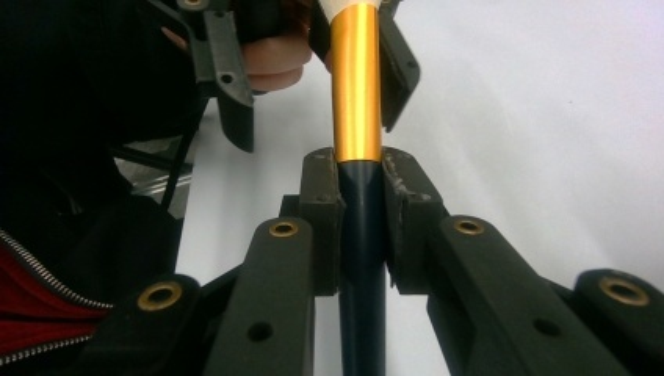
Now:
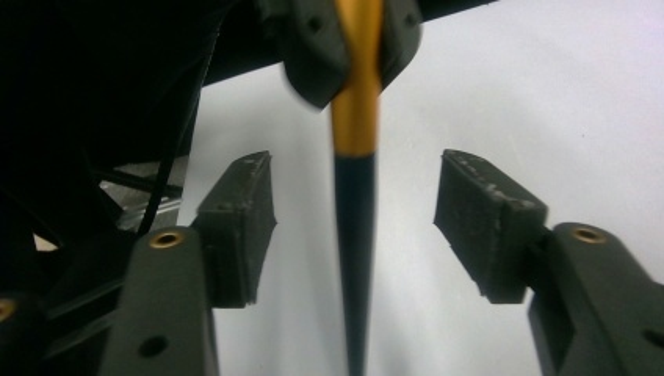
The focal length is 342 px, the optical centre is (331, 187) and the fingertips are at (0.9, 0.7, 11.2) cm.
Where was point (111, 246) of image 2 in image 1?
[130, 209]
